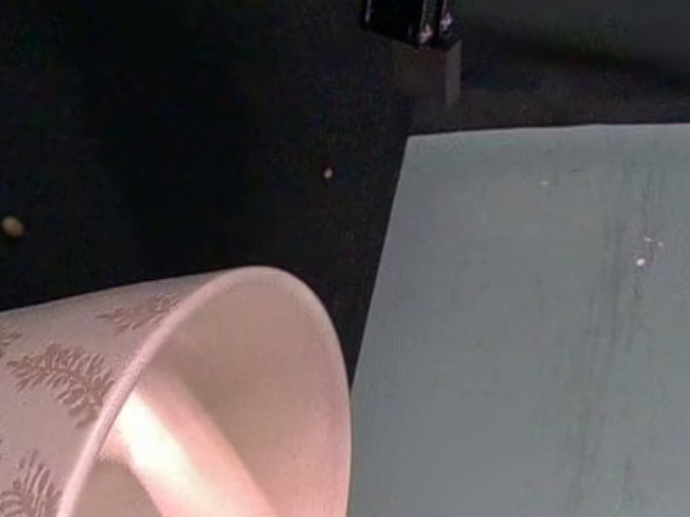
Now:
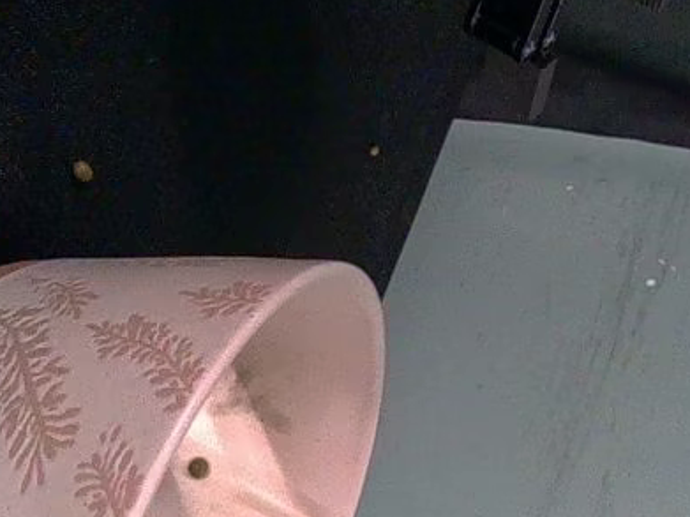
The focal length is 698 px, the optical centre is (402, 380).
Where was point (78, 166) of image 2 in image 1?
[6, 223]
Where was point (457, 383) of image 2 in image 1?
[465, 393]
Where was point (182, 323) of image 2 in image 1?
[94, 344]
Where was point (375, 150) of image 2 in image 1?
[328, 172]
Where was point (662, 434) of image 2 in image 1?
[678, 410]
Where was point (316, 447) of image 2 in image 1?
[293, 463]
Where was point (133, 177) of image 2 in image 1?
[68, 226]
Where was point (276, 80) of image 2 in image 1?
[206, 116]
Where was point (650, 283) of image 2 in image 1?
[640, 262]
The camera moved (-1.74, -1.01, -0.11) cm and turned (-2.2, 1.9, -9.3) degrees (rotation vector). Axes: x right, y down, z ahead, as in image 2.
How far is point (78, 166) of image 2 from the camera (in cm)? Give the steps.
Same point in image 1: (6, 223)
Lens distortion: small
With the camera's turn undone = (6, 223) rotated by (2.2, -1.9, 9.3) degrees = (4, 125)
Parallax in x = 4 - 78 = -74 px
Pixels from centre = 4 - 402 = -398 px
Depth = (focal length * move right - pixels from centre * move ahead) / parallax = (698 * (-1.74) - (-398) * (-0.11)) / (-74) = (-1214.52 - 43.78) / (-74) = -1258.3 / (-74) = 17.0 cm
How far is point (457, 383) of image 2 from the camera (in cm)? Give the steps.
Same point in image 1: (465, 393)
Lens distortion: small
With the camera's turn undone = (465, 393) rotated by (2.2, -1.9, 9.3) degrees = (441, 374)
Parallax in x = 441 - 457 = -16 px
Pixels from centre = 441 - 402 = 39 px
Depth = (focal length * move right - pixels from centre * move ahead) / parallax = (698 * (-1.74) - 39 * (-0.11)) / (-16) = (-1214.52 - (-4.29)) / (-16) = -1210.23 / (-16) = 75.6 cm
